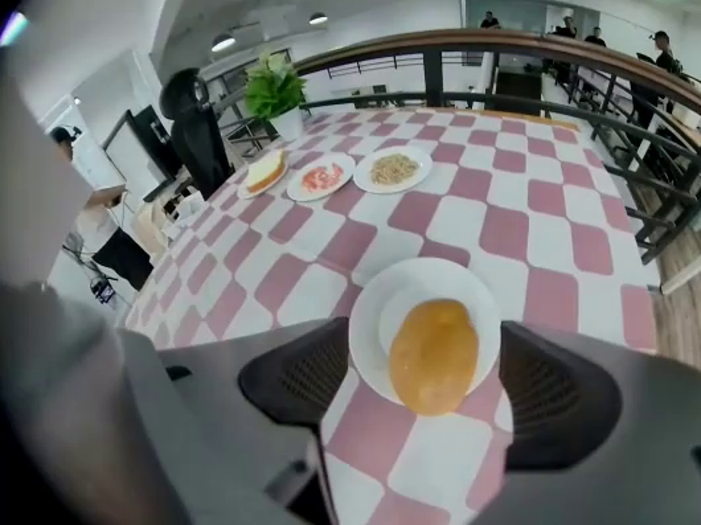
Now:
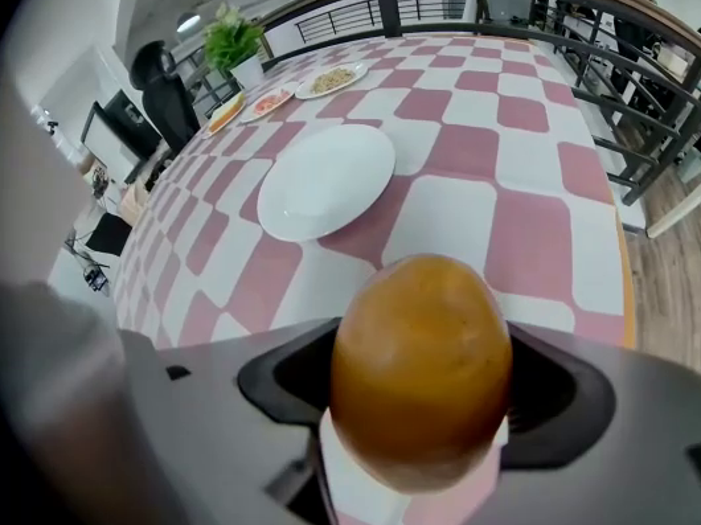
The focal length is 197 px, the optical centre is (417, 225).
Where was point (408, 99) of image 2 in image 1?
[487, 224]
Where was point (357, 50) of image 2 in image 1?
[406, 121]
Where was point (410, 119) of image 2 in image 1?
[497, 257]
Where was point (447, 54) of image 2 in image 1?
[506, 149]
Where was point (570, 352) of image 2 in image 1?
on the gripper
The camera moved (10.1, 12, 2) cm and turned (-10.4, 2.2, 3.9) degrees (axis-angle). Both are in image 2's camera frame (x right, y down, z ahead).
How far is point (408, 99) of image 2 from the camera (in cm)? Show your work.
Match in image 1: (487, 224)
Lens distortion: too large to triangulate
Estimated depth ≈ 25.3 cm
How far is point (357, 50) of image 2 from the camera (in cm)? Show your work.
Match in image 1: (406, 121)
Lens distortion: too large to triangulate
Estimated depth ≈ 45.7 cm
